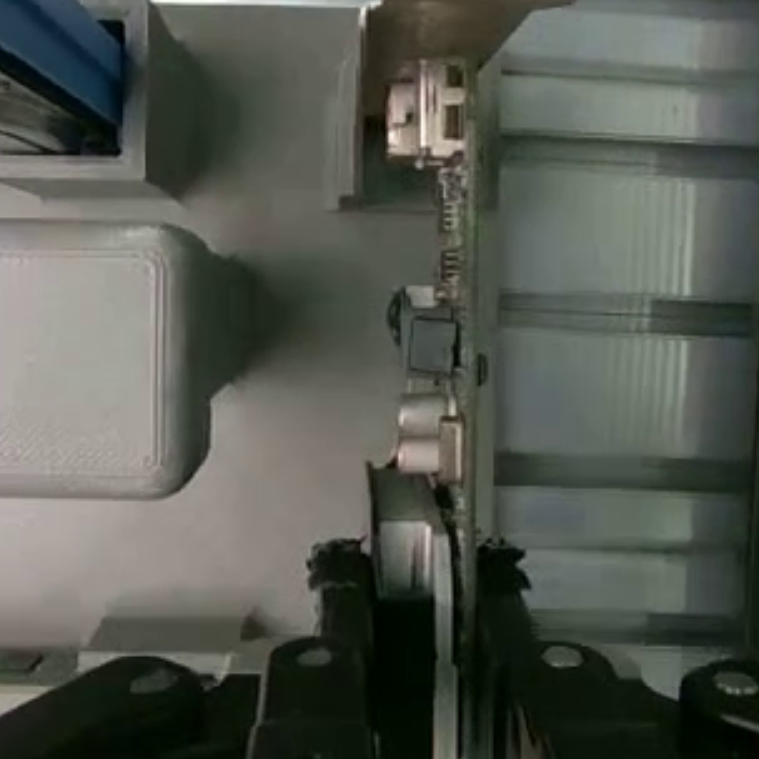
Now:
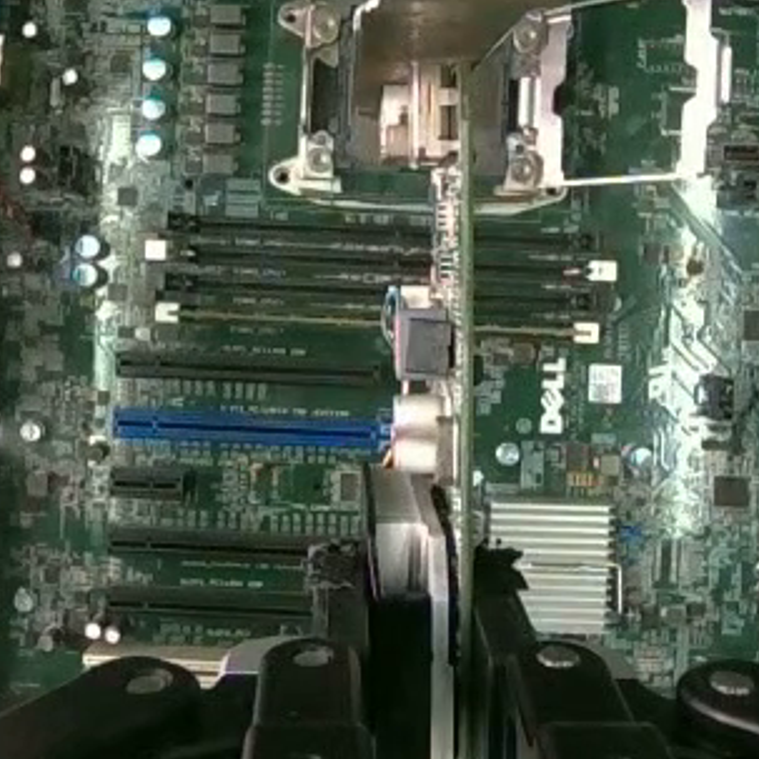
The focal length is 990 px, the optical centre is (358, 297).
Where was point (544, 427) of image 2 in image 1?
out of view
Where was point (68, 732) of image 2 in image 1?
on the gripper
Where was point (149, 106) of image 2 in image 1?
out of view
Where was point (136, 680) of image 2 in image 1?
on the gripper
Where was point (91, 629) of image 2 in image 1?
out of view
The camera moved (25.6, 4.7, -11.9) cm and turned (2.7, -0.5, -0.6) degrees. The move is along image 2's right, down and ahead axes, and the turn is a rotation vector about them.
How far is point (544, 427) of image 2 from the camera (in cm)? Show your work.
In image 1: out of view, so can't triangulate
Depth by eye ≈ 34.1 cm
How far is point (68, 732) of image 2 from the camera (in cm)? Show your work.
In image 1: it moves with the camera, so can't triangulate
Depth by eye ≈ 9.1 cm
